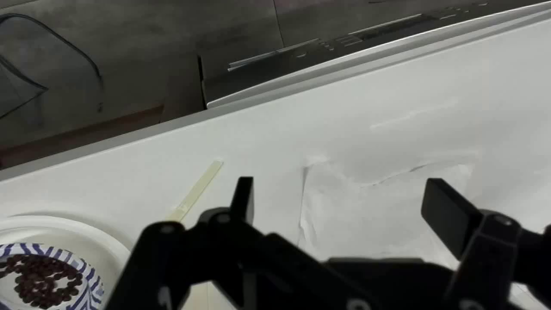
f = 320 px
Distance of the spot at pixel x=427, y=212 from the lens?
Approx. 16cm
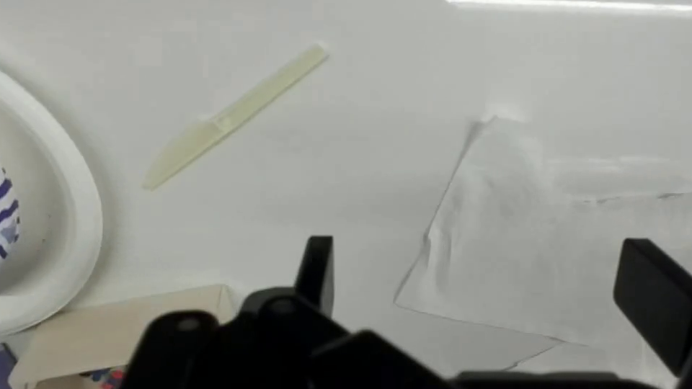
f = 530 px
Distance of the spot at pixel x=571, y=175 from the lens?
Approx. 38cm
